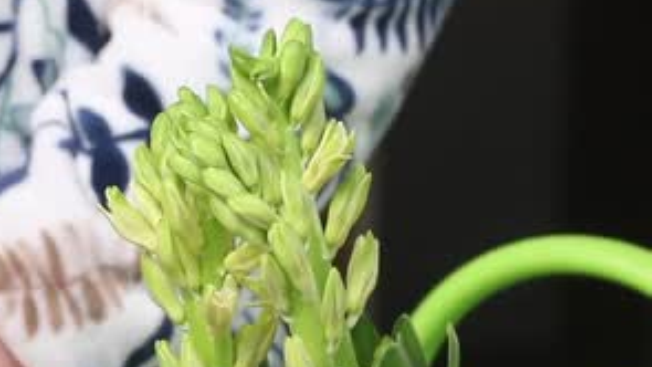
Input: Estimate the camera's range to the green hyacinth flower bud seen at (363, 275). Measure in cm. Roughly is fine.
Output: 72
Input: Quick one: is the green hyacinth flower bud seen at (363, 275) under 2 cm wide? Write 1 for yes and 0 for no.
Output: 1
